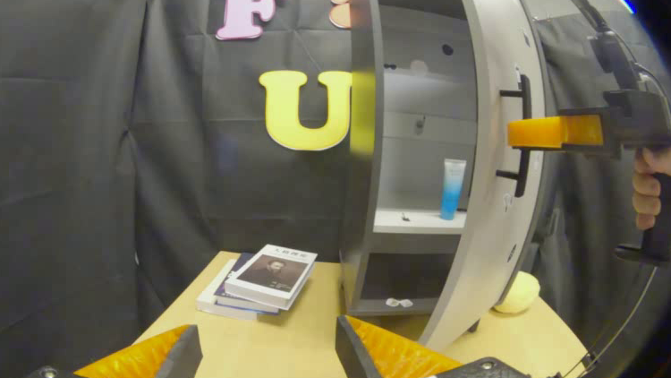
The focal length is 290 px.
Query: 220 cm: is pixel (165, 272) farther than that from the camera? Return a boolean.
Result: false
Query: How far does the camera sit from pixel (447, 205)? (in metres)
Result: ~0.60 m
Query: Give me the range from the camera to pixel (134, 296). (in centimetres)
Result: ~80 cm
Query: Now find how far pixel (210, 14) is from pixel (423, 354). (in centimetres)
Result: ~127 cm
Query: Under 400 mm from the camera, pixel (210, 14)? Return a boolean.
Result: false
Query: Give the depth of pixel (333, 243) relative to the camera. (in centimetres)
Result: ~105 cm
